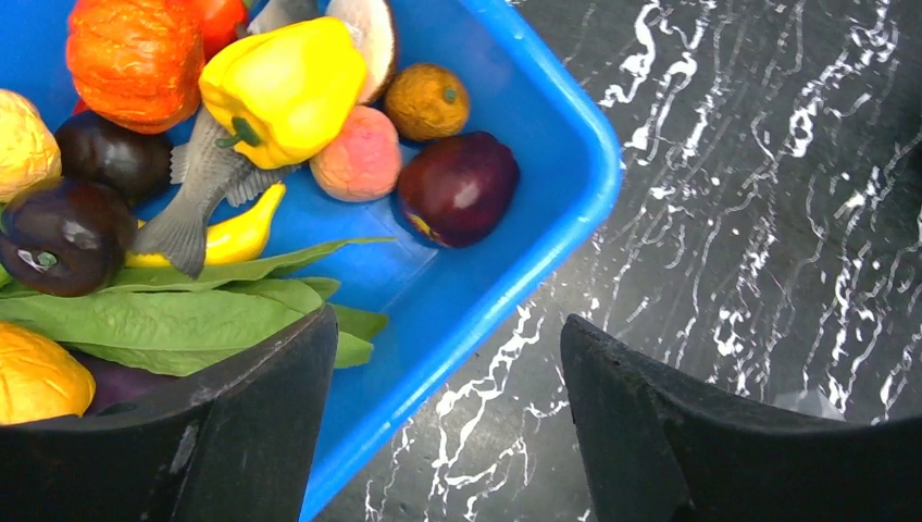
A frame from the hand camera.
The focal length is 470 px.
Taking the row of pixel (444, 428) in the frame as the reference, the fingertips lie above it.
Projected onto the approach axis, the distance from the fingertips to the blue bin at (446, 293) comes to 98 millimeters.
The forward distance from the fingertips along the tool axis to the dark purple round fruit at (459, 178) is 147 millimeters.
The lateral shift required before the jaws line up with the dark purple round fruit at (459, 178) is 5 millimeters to the right.
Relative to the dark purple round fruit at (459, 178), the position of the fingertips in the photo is lower.
